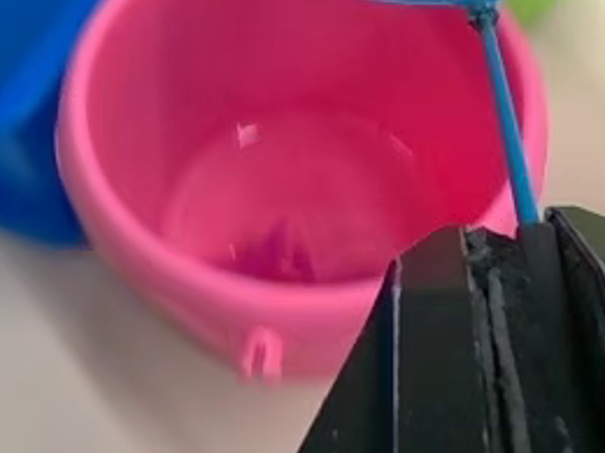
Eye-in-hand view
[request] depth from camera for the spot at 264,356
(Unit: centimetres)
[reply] about 21.1 centimetres
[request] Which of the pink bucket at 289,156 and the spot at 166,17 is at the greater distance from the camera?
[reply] the pink bucket at 289,156
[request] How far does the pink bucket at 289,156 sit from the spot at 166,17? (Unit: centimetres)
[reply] about 6.4 centimetres
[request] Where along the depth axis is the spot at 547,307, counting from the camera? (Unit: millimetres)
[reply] about 72 millimetres
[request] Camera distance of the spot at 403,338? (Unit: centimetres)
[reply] about 6.7 centimetres
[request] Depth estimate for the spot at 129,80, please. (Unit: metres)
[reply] about 0.232 metres
